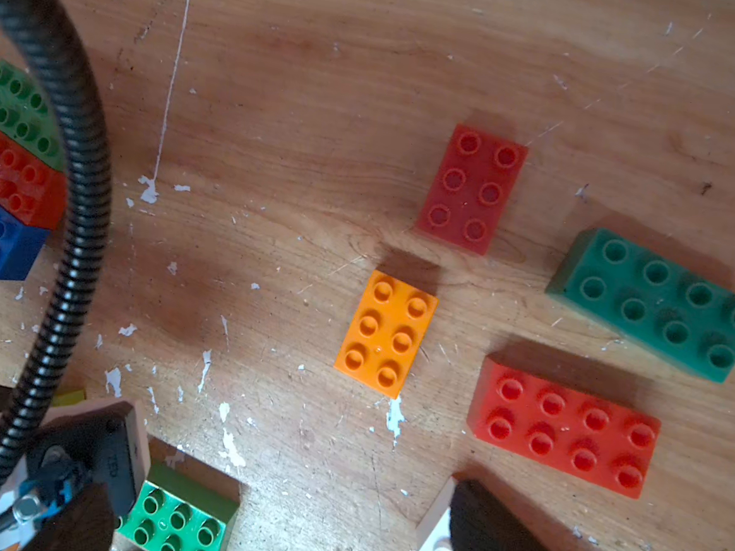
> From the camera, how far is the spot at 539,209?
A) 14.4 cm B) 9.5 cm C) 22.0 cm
C) 22.0 cm
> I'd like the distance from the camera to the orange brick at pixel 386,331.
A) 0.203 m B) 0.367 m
A) 0.203 m
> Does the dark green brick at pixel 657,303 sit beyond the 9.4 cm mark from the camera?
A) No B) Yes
B) Yes
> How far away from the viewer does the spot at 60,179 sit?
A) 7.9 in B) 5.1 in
A) 7.9 in
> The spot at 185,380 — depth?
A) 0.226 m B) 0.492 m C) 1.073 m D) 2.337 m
A) 0.226 m
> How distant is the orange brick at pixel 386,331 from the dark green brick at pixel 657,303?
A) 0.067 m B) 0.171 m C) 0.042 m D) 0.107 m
D) 0.107 m
